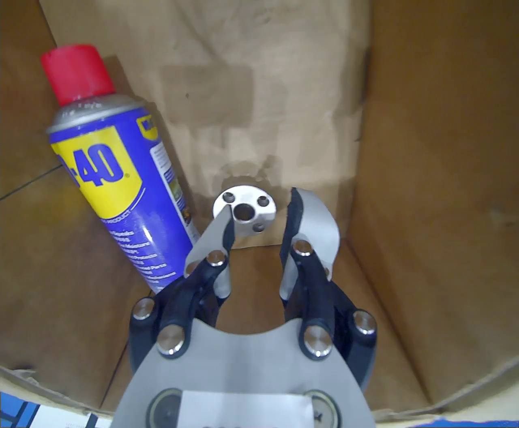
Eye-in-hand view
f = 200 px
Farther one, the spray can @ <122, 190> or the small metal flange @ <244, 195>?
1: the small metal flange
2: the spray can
1
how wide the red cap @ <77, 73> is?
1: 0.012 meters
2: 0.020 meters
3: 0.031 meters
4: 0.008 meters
3
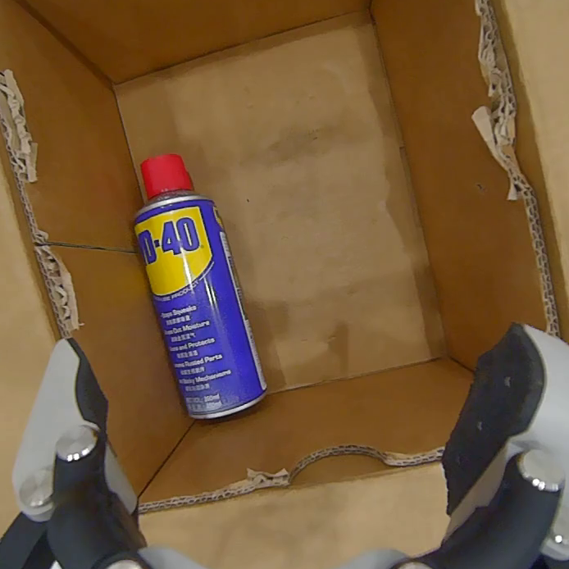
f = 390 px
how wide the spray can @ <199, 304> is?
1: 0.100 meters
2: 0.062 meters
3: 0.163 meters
2
